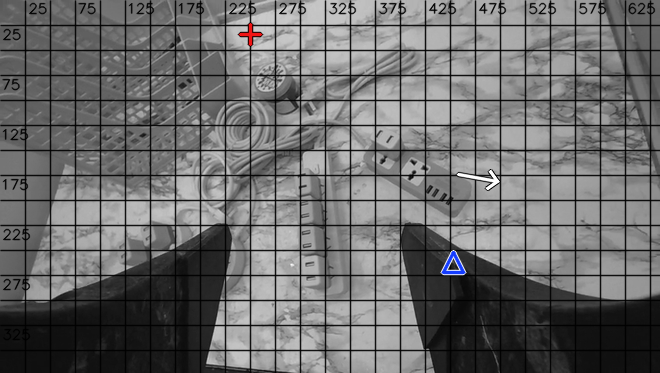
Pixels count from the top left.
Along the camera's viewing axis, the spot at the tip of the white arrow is 46.9 cm out.
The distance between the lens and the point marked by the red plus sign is 73.2 cm.
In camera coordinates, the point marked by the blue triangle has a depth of 9.7 cm.
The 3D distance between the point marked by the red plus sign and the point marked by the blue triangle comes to 76.0 cm.
